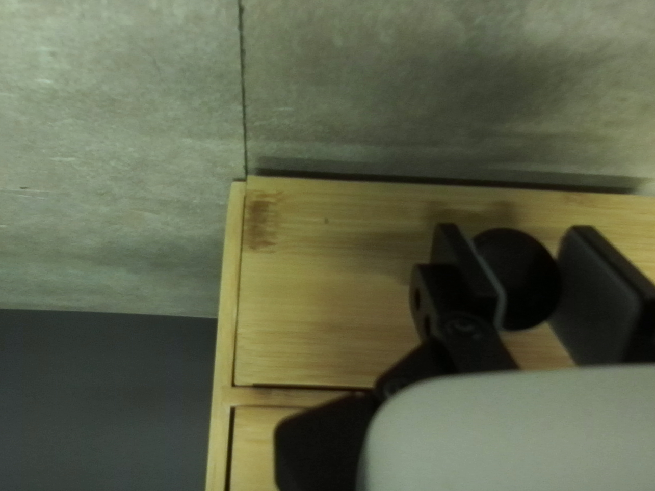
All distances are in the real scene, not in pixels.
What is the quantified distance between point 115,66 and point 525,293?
12.9 cm

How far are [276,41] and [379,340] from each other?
0.10 metres

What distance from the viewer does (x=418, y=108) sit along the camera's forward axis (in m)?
0.17

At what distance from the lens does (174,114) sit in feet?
0.55

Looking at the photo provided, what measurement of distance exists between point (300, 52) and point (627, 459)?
11.3cm

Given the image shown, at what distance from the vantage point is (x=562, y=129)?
0.18 meters

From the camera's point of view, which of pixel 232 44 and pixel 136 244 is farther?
pixel 136 244

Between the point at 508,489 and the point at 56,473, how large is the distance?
0.55 m

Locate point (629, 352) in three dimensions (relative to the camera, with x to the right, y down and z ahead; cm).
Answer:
(6.8, 2.4, 12.8)

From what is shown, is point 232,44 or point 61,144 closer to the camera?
point 232,44

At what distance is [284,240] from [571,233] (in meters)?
0.09

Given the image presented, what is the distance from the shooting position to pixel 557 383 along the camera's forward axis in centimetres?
8.1

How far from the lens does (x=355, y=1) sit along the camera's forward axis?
0.12 metres

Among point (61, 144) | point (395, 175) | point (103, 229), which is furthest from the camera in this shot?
point (103, 229)

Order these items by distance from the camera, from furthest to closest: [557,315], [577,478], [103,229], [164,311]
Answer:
[164,311], [103,229], [557,315], [577,478]

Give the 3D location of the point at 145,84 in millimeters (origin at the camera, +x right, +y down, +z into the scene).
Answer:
(-52, -46, 153)

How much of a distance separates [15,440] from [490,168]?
1.677 ft

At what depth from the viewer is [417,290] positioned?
5.95 inches

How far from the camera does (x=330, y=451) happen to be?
0.10 metres

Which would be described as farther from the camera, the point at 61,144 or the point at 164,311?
the point at 164,311

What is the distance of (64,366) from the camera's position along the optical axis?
0.52 meters

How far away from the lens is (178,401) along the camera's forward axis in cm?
52.9

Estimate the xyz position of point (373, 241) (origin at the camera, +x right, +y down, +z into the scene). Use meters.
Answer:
(0.015, -0.001, 0.186)
